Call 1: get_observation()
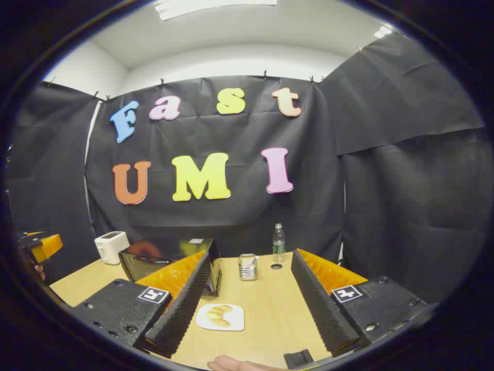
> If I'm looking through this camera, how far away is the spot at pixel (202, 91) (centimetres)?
93.0 centimetres
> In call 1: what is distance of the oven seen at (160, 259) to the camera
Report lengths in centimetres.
43.7 centimetres
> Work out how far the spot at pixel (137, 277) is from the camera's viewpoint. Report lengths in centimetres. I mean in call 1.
42.9 centimetres
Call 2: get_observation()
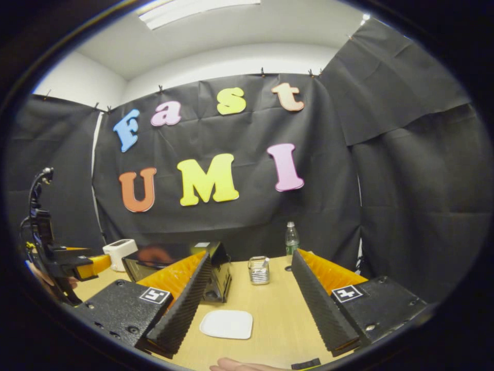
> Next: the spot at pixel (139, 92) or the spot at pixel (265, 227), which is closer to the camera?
the spot at pixel (265, 227)
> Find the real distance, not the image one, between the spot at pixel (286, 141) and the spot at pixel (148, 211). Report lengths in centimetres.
93.4 centimetres
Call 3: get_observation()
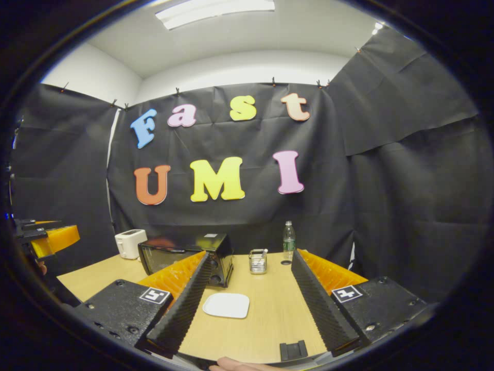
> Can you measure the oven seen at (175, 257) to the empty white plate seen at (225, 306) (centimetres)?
26.6 centimetres
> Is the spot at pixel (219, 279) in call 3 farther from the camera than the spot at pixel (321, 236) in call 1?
no
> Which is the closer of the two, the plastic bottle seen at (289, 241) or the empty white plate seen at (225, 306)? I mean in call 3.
the empty white plate
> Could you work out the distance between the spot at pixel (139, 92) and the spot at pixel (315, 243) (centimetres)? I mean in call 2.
195.6 centimetres
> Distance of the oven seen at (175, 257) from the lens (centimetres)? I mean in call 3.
51.5 centimetres
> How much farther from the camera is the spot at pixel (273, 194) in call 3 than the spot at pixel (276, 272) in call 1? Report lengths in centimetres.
34.3 centimetres
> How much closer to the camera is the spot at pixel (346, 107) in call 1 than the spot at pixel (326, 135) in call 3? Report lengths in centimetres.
20.0 centimetres
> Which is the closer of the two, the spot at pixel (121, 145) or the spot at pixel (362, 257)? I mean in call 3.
the spot at pixel (362, 257)
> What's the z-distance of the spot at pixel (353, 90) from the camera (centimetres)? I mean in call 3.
74.4 centimetres
